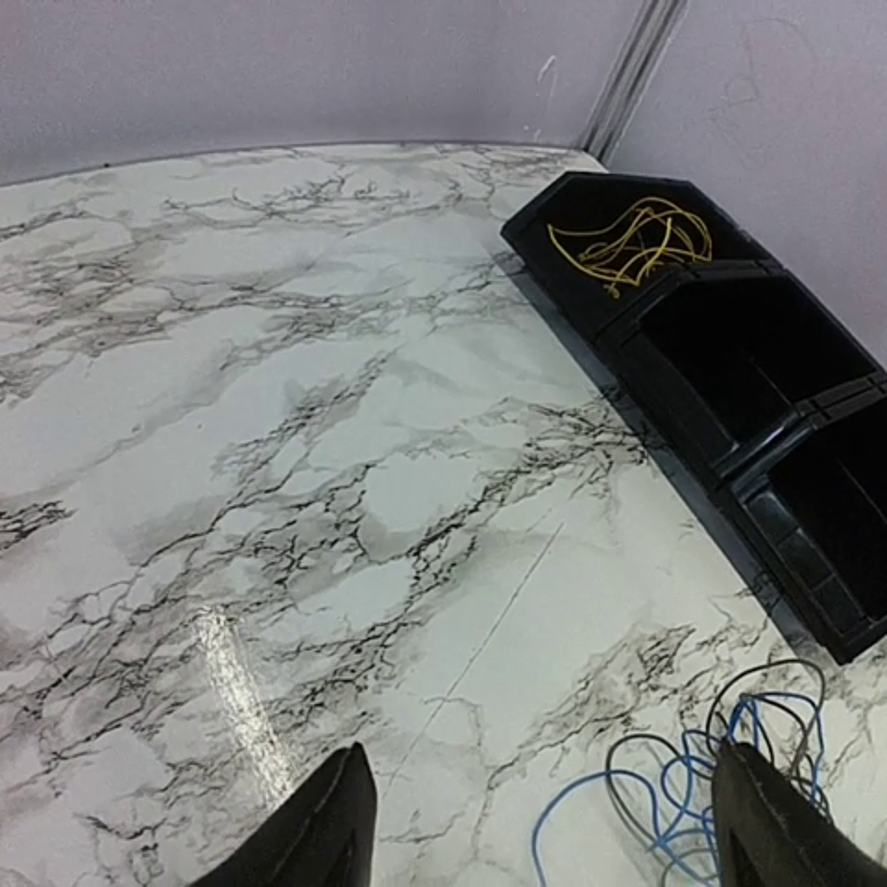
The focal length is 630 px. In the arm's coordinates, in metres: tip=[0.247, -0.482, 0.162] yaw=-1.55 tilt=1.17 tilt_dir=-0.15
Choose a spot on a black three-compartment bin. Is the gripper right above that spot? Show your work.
Black three-compartment bin: at (849, 499)
Where the gripper would land: (401, 841)
Offset right in the picture ~ 0.295 m
Offset up in the picture ~ 0.227 m
Picture right, in the arm's axes = (cos(yaw), sin(yaw)) = (cos(-1.55), sin(-1.55)) = (0.021, -1.000)
Picture up, in the arm's axes = (-sin(yaw), cos(yaw)) = (1.000, 0.021)
Move = offset right * picture right + offset up * picture up = 0.295 * (0.021, -1.000) + 0.227 * (1.000, 0.021) = (0.233, -0.290) m
New position = tip + move = (0.247, -0.482) + (0.233, -0.290) = (0.480, -0.772) m
Length of the move = sqrt(0.233**2 + (-0.290)**2) = 0.372 m
Lined up (within 0.02 m)? 0.372 >= 0.02, so no
